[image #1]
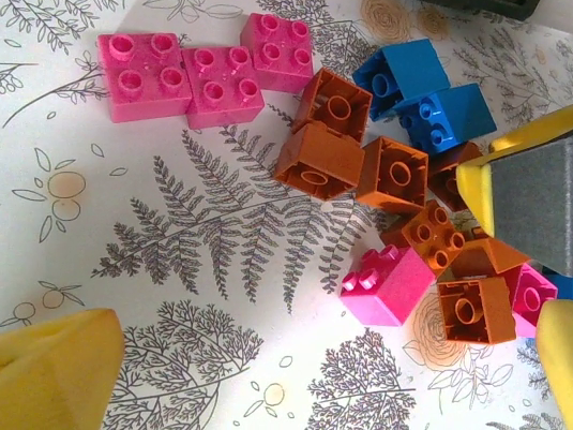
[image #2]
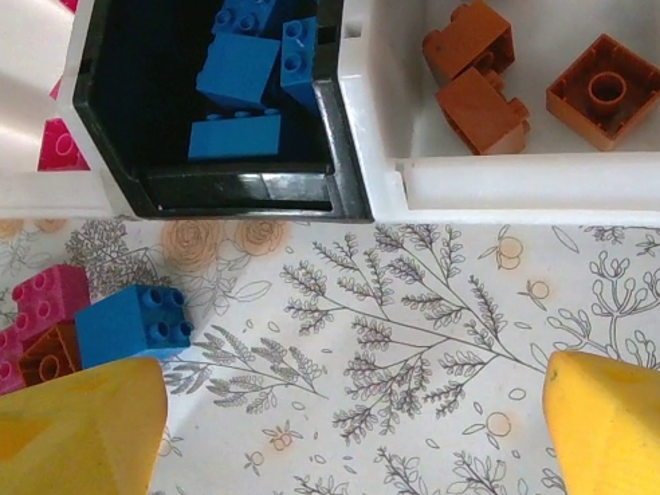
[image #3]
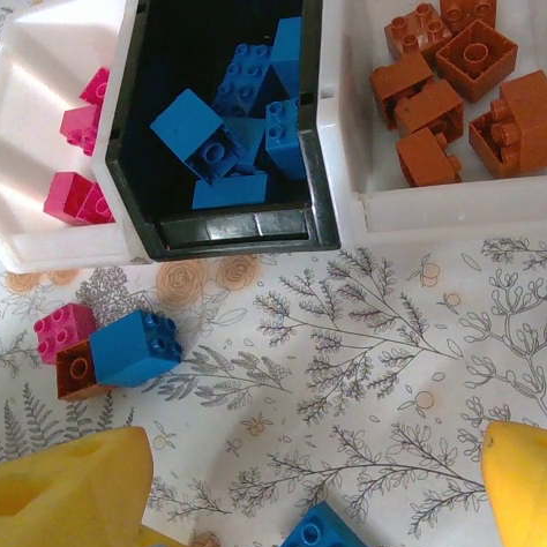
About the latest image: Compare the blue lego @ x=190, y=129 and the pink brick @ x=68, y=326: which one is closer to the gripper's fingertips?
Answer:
the blue lego
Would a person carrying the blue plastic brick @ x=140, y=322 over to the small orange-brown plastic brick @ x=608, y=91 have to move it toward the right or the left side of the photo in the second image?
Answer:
right
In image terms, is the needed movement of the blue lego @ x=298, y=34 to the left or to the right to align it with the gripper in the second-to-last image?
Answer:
right
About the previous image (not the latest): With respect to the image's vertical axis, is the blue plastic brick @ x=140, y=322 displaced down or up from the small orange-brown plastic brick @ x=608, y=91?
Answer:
down
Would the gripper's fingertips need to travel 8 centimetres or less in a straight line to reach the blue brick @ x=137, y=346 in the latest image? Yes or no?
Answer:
no
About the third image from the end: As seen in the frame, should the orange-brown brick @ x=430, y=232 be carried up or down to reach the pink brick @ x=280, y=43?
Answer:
up
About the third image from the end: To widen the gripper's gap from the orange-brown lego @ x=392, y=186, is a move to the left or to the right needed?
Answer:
left
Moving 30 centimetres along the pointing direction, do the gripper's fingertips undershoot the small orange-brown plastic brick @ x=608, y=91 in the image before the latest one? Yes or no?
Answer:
no
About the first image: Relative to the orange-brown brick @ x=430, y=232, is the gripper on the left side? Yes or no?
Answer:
yes
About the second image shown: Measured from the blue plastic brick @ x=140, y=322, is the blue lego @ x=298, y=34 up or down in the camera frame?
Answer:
up
